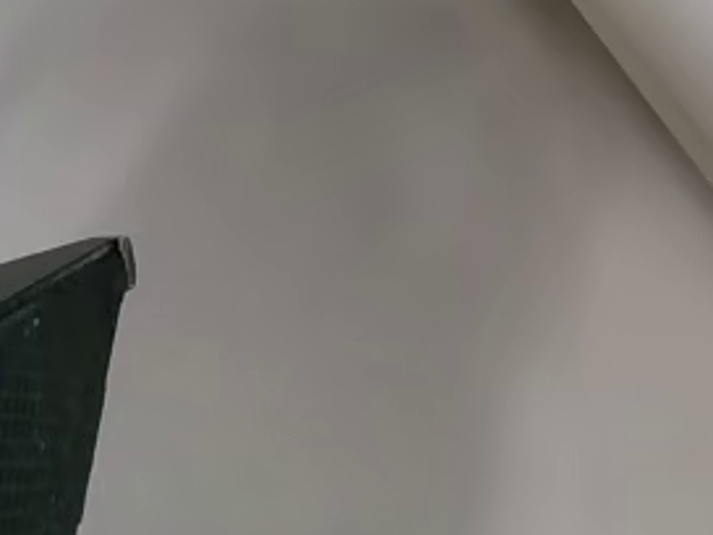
Operator: How do pixel (703, 139) and pixel (126, 113) compare, which is closer to the camera?
Robot: Pixel (703, 139).
Operator: Can you tell me which is farther away, pixel (557, 379) or pixel (108, 277)?
Robot: Pixel (557, 379).
Operator: Find the distance between pixel (557, 379) and pixel (126, 113). Give it in centimeters.
Robot: 9.6 centimeters.
Operator: Ranking pixel (92, 356) and pixel (536, 523) by distance from the camera, which comes out farther?
Robot: Pixel (536, 523).
Operator: pixel (471, 322) further than 10 centimeters from cam
Robot: Yep.
Operator: Between pixel (108, 277) and pixel (92, 356), what's the distance in centimeters?
Robot: 0.8 centimeters.
